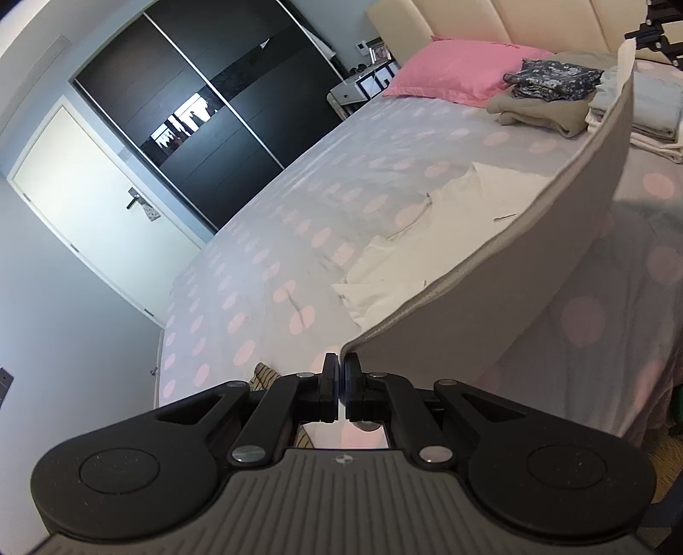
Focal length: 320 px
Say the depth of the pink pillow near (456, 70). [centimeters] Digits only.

92.2

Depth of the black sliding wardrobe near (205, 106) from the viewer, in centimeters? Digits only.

199.5

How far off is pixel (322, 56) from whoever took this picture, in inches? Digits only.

85.1

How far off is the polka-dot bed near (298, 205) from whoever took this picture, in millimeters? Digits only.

1101

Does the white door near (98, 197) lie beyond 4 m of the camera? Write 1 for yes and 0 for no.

0

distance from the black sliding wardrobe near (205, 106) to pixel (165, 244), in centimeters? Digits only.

113.4

